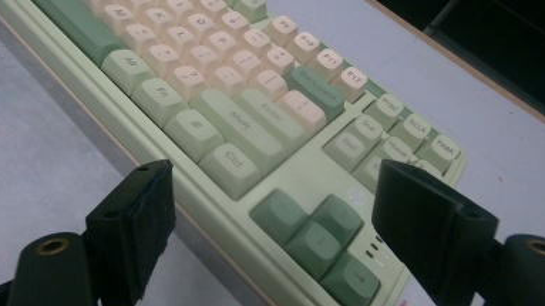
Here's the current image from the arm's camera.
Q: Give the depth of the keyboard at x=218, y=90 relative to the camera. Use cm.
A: 15.8 cm.
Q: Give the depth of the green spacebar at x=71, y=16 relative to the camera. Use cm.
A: 15.4 cm.
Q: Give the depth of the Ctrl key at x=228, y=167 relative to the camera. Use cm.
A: 12.8 cm.
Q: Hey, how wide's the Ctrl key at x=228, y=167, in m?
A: I'd estimate 0.022 m.
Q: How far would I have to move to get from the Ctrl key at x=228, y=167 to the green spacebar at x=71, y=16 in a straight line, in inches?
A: roughly 4.5 in
